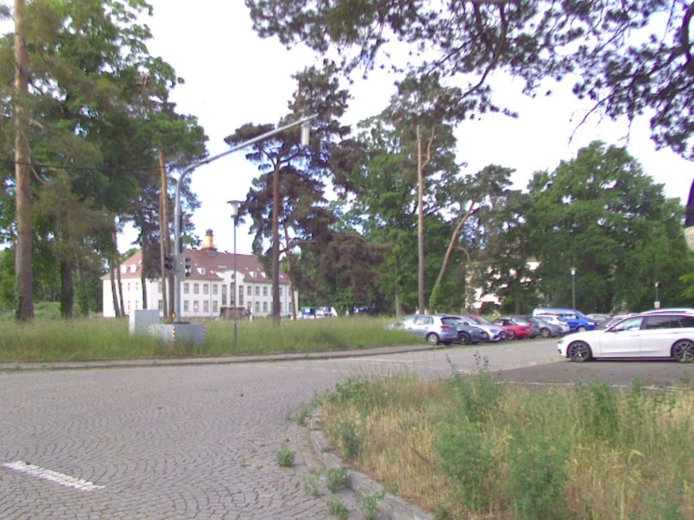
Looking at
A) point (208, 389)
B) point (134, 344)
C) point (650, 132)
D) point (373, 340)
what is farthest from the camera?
point (373, 340)

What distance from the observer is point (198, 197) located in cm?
6161

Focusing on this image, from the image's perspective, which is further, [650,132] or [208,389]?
[650,132]

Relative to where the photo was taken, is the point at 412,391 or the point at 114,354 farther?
the point at 114,354

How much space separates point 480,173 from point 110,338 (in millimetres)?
66551

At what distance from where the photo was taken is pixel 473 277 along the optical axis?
80296 mm

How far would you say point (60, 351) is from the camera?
786 inches

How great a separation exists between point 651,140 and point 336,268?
20241mm

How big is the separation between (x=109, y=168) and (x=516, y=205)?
184 feet

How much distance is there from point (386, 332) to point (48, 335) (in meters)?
14.8

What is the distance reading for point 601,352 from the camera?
2075 cm

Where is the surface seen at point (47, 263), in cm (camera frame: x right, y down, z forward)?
(-1449, 15, 3005)

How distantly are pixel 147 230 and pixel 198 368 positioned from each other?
51.5 meters

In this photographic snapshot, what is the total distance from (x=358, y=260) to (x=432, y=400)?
2670 cm

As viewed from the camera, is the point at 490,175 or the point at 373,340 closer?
the point at 373,340

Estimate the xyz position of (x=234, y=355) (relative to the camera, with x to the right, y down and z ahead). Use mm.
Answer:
(-3910, 3239, 22228)

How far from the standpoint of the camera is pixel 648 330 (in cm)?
2015

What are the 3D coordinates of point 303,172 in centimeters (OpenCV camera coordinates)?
(-269, -521, 4013)

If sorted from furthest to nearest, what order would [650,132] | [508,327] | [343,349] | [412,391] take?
[508,327], [343,349], [650,132], [412,391]

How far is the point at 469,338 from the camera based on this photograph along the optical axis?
3359cm

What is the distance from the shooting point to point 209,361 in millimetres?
21015

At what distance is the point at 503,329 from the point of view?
125ft

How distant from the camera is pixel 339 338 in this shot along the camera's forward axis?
26.2 m
